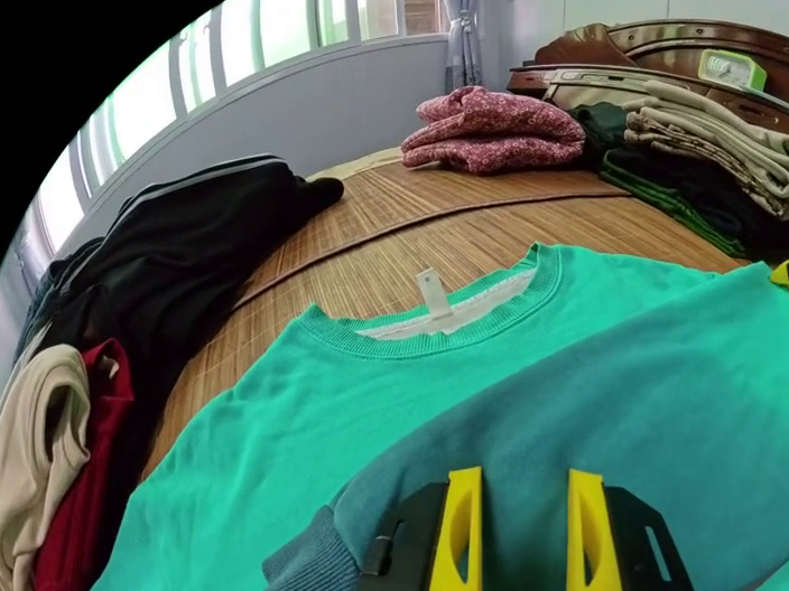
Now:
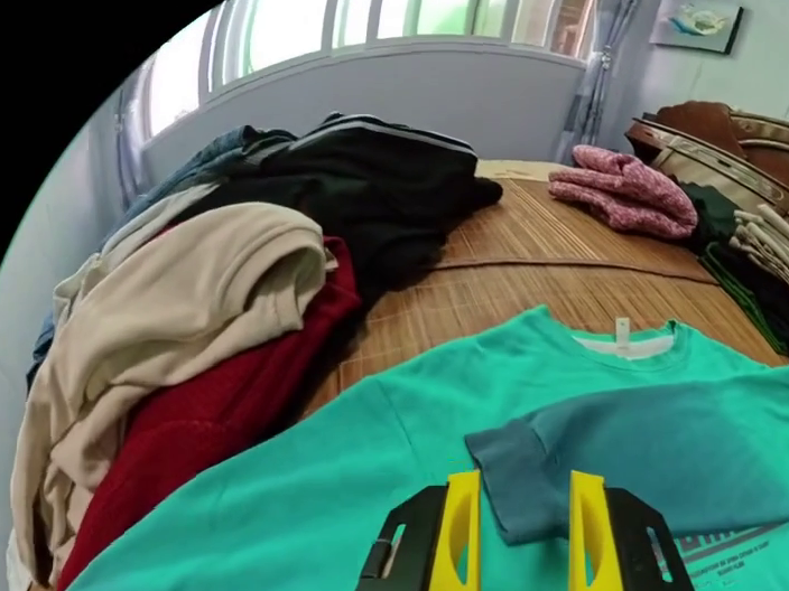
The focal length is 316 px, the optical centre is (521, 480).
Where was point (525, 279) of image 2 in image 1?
[325, 275]
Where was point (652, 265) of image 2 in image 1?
[524, 195]
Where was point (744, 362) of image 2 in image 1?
[676, 273]
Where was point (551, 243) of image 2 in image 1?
[380, 216]
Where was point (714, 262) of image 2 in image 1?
[617, 171]
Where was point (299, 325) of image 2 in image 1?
[86, 456]
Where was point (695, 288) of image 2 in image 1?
[591, 203]
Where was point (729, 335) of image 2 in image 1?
[648, 246]
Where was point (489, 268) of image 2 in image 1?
[289, 280]
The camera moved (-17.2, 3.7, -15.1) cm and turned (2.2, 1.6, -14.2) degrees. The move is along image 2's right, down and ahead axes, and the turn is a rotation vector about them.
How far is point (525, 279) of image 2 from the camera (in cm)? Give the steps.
Same point in image 1: (325, 275)
Lens distortion: too large to triangulate
Estimated depth ≈ 43.1 cm
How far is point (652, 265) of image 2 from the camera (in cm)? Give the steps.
Same point in image 1: (524, 195)
Lens distortion: too large to triangulate
Estimated depth ≈ 53.4 cm
